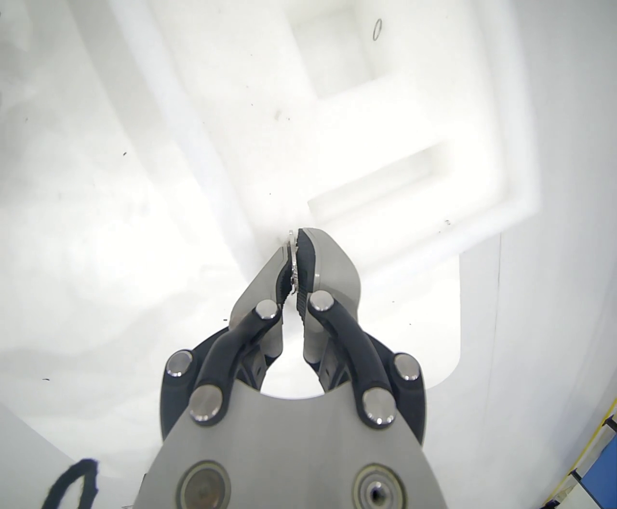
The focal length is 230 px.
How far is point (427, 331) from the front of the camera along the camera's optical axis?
0.902ft

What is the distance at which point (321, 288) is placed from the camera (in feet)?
0.285

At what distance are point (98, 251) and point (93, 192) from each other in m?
0.052

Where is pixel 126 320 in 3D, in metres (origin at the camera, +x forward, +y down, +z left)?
(0.223, 0.074, 0.171)

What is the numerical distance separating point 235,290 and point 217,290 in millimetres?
18

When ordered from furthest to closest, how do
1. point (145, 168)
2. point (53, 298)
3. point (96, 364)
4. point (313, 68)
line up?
point (96, 364), point (53, 298), point (145, 168), point (313, 68)

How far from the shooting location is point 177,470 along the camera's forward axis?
4.6 centimetres

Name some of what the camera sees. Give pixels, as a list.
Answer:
- key (291, 244)
- foam tray (516, 160)

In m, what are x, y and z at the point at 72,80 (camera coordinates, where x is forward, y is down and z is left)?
(0.146, -0.117, 0.160)

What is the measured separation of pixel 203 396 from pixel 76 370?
0.307 m

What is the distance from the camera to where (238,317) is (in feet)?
0.277

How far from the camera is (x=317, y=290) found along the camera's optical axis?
82 millimetres

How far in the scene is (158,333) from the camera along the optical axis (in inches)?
9.16

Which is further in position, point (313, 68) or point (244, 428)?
point (313, 68)

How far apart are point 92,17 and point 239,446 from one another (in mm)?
250

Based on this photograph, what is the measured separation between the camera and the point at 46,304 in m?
0.206

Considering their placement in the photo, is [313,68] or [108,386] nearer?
[313,68]

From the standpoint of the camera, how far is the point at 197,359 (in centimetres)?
7.2
